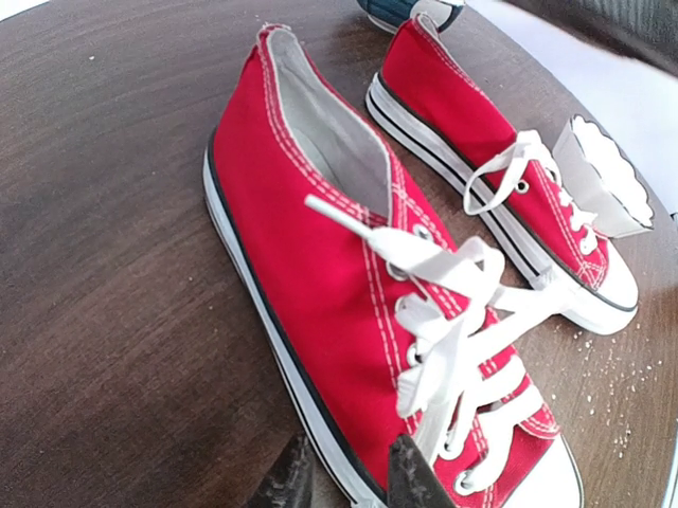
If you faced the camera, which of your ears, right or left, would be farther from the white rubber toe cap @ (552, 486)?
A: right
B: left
A
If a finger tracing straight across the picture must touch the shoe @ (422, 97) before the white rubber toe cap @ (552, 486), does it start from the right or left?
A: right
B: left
B
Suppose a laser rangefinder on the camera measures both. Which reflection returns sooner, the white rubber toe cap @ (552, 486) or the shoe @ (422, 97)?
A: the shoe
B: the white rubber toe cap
B
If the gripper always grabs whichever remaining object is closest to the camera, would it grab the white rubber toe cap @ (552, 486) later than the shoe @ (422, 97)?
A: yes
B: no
B
